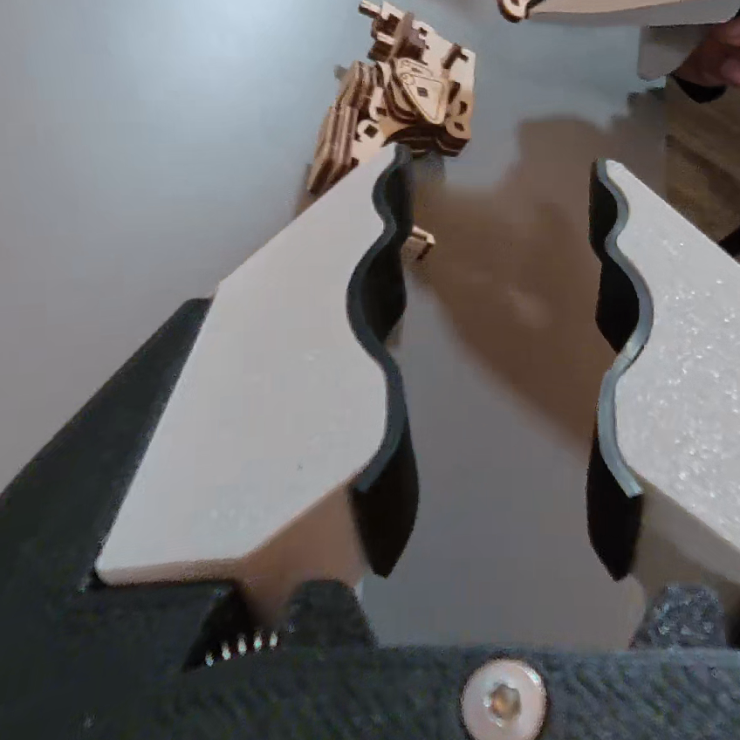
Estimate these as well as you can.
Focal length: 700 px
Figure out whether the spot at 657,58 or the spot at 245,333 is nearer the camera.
The spot at 245,333.
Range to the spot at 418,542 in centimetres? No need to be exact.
Approximately 17 centimeters.
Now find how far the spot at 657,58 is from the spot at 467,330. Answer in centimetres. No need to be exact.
Approximately 12 centimeters.
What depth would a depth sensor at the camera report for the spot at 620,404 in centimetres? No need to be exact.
Approximately 8 centimeters.
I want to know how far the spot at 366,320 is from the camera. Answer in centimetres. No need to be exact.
Approximately 10 centimeters.
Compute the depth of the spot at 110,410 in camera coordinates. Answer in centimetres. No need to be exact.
Approximately 9 centimeters.
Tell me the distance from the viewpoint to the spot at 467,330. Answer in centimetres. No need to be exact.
Approximately 20 centimeters.
